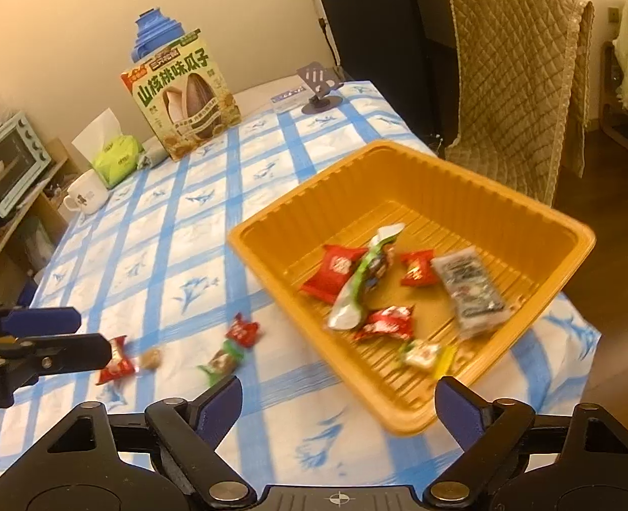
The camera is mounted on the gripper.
Question: I want to know how far the large sunflower-seed box located at (x=184, y=96) is from the camera. Round it. Tell me briefly.
Answer: Roughly 73 centimeters.

Question: Distance from camera to the mug located at (x=85, y=194) minus distance to the red packet located at (x=332, y=270): what is it? Round it. Tell me briefly.
Answer: Estimated 41 centimeters.

Question: Which is nearest the camera out of the brown sweet located at (x=152, y=359) and the tissue pack located at (x=115, y=156)? Tell me briefly.
Answer: The brown sweet is nearer.

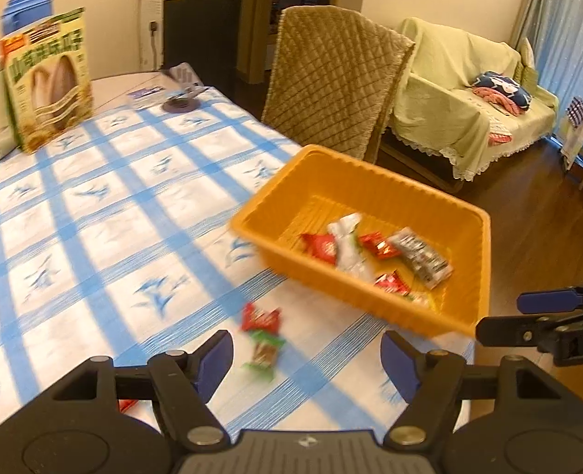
Question: I want to know how far the red candy located at (x=261, y=319) is from the camera. Round it. Tell me briefly.
Answer: Roughly 32 centimeters.

Question: Distance from camera to the orange tray located at (x=362, y=168) minus distance to the green-brown candy located at (x=265, y=353): what is it? Round it. Tell me briefly.
Answer: Estimated 15 centimeters.

Question: Which is nearest the camera out of the spot at (x=474, y=311) and the spot at (x=549, y=152)? Tell me briefly.
Answer: The spot at (x=474, y=311) is nearer.

